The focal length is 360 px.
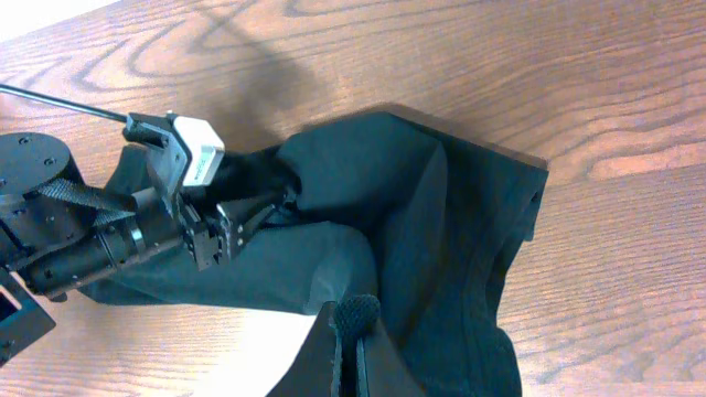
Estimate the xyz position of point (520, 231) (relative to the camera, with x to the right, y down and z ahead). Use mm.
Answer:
(160, 32, 336)

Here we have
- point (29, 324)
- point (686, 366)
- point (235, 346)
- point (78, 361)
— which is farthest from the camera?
point (78, 361)

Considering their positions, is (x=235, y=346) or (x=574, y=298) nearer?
(x=574, y=298)

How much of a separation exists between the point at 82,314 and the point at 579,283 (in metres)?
0.587

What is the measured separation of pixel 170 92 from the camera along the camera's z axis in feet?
1.526

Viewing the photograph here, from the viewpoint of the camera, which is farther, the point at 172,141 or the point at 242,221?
the point at 242,221

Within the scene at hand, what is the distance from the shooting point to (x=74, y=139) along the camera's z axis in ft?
1.645

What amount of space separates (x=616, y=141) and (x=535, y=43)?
12.2 cm

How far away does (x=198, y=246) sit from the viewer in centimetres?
29.3

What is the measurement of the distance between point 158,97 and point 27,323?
1.052 feet

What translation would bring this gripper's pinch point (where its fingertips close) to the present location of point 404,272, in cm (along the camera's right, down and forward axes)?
(4.8, 3.1, 21.6)

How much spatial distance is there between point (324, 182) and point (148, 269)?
0.219m

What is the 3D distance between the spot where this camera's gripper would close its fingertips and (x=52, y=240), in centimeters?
23.7

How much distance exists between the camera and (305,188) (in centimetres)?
38.0

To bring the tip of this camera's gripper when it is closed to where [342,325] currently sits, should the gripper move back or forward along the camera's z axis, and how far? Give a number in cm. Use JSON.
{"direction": "back", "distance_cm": 1.9}

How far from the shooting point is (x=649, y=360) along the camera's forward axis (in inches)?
12.02

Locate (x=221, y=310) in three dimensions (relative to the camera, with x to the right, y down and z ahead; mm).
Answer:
(-150, 133, 416)

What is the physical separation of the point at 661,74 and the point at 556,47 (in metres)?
0.092

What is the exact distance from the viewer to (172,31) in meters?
0.474

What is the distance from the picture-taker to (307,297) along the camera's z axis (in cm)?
36.3

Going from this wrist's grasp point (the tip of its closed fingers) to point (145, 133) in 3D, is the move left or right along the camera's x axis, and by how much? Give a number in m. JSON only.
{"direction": "left", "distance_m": 0.153}

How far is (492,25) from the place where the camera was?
14.44 inches

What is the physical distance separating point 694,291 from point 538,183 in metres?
0.153

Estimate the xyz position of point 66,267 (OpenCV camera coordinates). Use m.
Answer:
(-0.204, 0.051, 0.255)

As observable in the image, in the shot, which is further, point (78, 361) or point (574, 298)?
point (78, 361)

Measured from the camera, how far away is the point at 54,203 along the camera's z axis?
21.9 centimetres

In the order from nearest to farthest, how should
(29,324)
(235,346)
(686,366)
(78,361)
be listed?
(29,324)
(686,366)
(235,346)
(78,361)
